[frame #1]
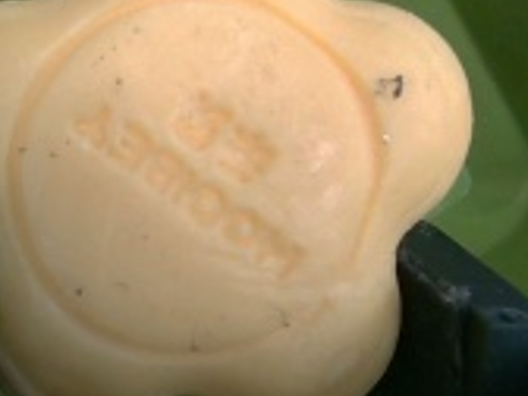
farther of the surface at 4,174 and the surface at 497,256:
the surface at 497,256
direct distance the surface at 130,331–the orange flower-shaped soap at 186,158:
2 centimetres
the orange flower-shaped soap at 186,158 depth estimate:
6 centimetres
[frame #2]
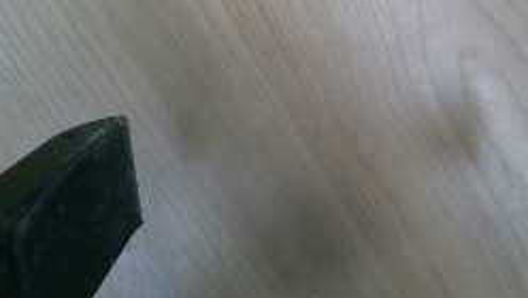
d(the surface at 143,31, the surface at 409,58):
7 centimetres
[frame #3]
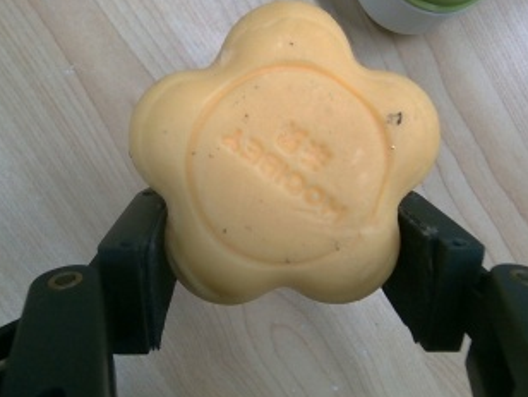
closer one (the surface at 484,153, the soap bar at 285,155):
the soap bar at 285,155
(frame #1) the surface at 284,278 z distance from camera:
7 centimetres
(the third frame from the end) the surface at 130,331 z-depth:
7 centimetres
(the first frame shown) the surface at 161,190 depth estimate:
6 centimetres
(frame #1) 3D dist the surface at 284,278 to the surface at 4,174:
3 centimetres
